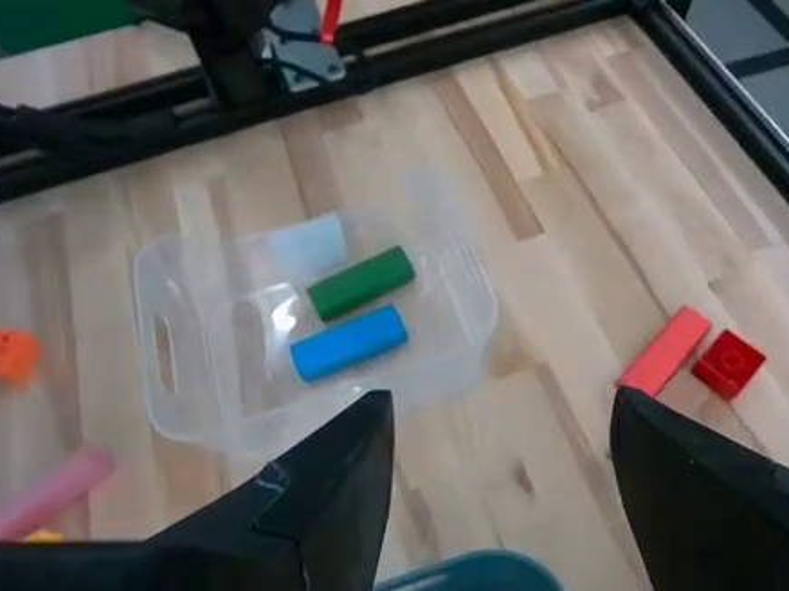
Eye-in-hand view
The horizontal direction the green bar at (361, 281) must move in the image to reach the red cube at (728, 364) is right.
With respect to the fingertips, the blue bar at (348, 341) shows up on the left side of the frame.
